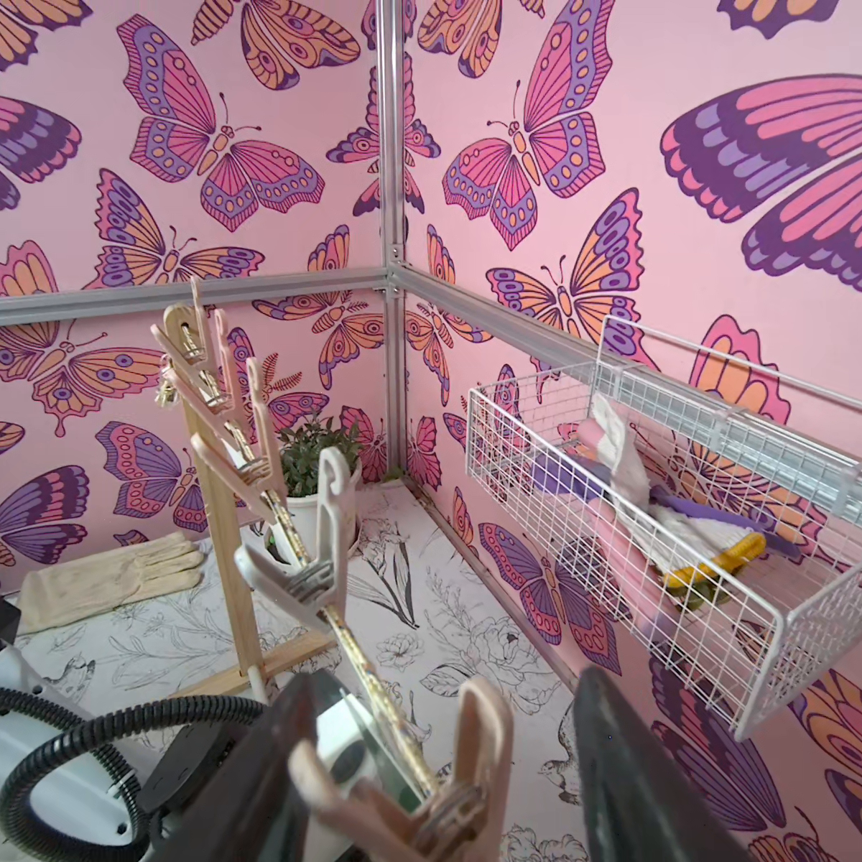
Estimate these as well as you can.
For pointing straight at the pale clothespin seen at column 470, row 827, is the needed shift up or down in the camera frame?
down
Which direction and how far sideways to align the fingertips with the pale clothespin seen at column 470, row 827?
right by 4 millimetres
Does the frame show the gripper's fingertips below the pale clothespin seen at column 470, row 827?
no
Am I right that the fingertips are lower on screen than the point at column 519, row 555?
yes
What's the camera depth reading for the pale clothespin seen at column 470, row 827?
93 millimetres
